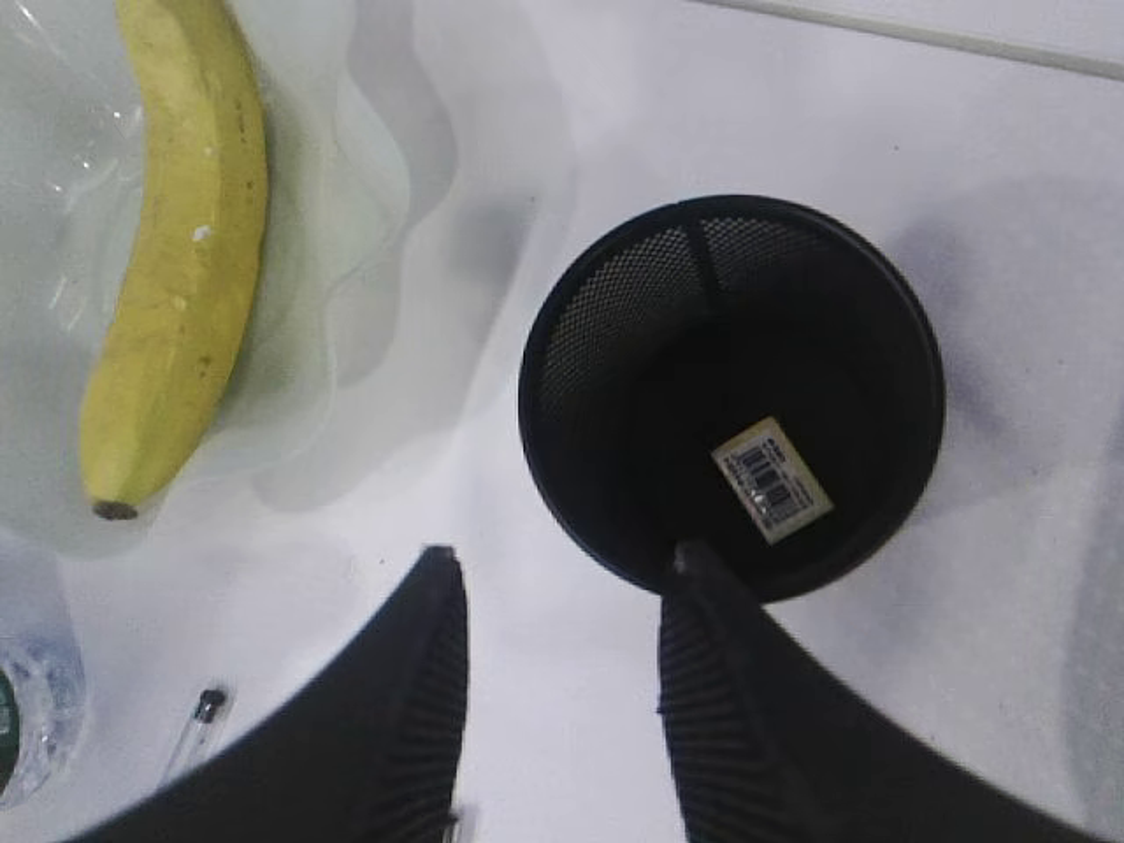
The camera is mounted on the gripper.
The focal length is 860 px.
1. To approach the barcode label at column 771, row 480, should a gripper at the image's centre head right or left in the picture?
Right.
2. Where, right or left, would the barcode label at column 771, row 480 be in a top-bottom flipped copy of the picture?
Right.
